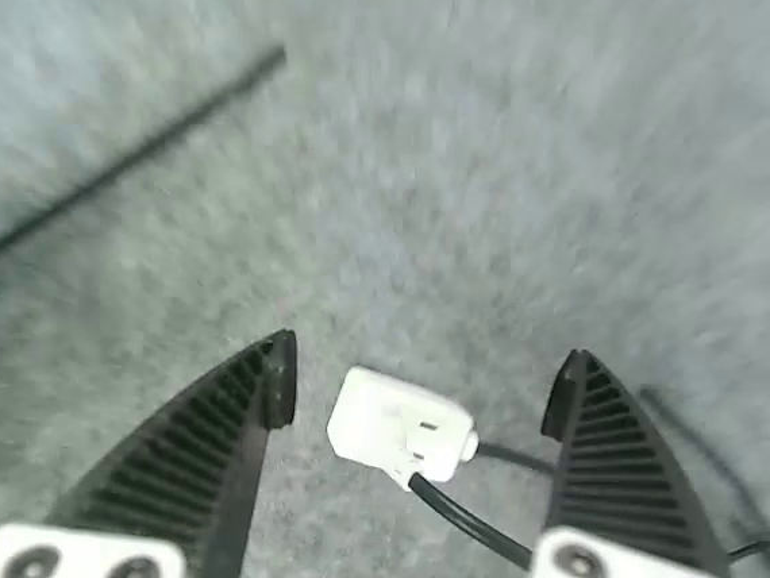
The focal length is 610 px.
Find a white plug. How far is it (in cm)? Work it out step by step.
Pixel: (393, 426)
Edges: (337, 400), (459, 461)
Apparent size = √((459 − 337)² + (461 − 400)²) = 136 px
True size ≈ 5.1 cm
Distance = focal length × true size / apparent size = 610 × 5.1 / 136 = 22.9 cm
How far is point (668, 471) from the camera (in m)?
0.089
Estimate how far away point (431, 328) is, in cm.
24.3
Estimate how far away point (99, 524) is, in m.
0.078
